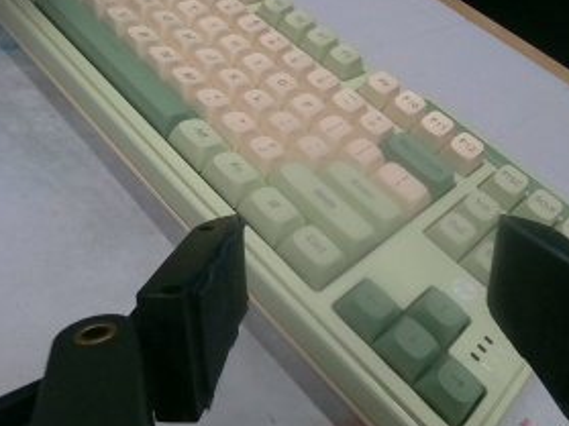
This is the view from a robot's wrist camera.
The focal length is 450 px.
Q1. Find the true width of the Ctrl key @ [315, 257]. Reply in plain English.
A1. A grasp on the Ctrl key @ [315, 257] requires a jaw opening of about 2.2 cm.

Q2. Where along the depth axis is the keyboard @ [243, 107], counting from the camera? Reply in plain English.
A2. The keyboard @ [243, 107] appears at a camera distance of 20.7 cm.

